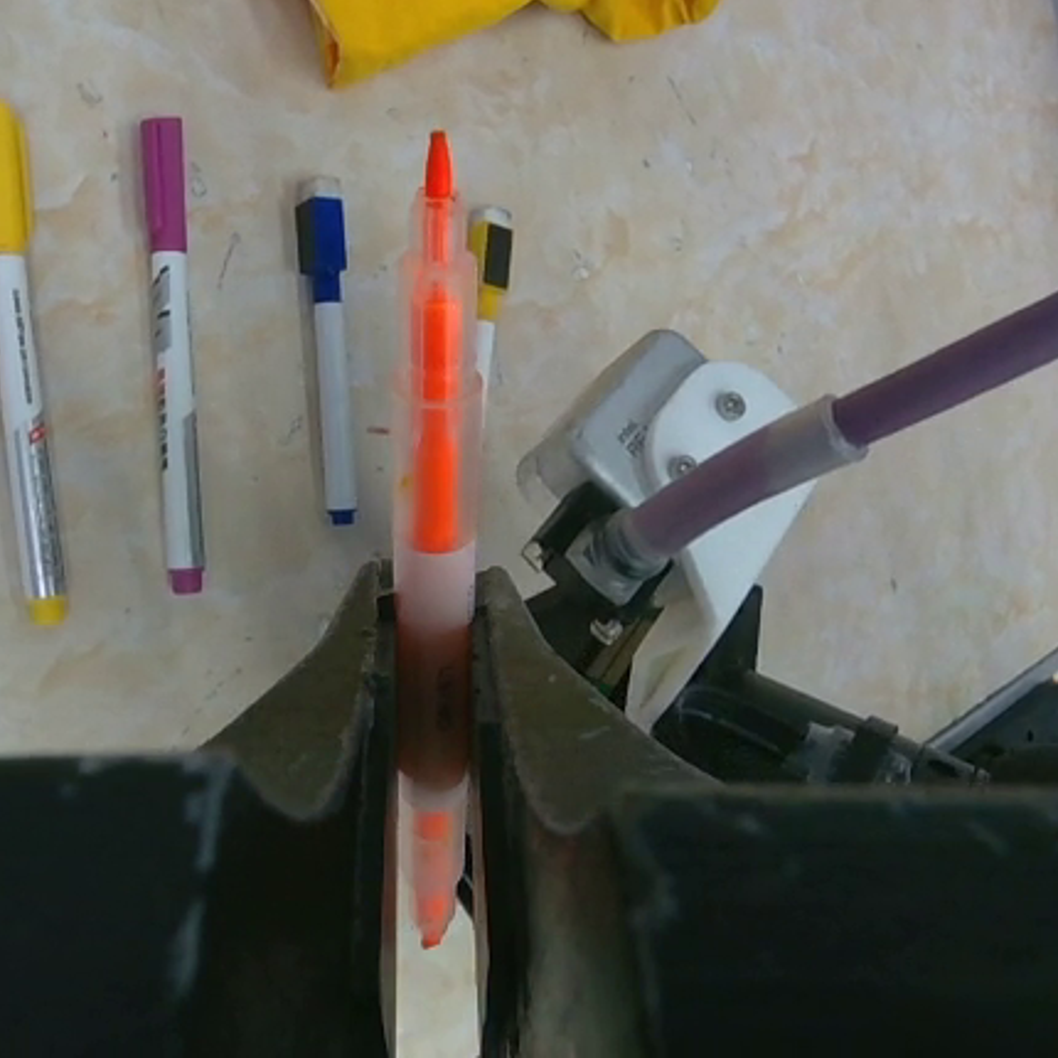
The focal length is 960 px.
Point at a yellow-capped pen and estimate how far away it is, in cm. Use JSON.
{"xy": [18, 357], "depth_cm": 25.4}
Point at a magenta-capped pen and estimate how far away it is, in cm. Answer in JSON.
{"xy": [171, 357], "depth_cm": 27.7}
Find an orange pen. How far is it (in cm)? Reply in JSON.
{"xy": [436, 348], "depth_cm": 9.5}
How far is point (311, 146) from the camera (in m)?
0.316
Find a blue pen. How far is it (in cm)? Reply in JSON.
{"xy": [328, 348], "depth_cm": 30.6}
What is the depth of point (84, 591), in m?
0.271
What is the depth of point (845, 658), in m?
0.459
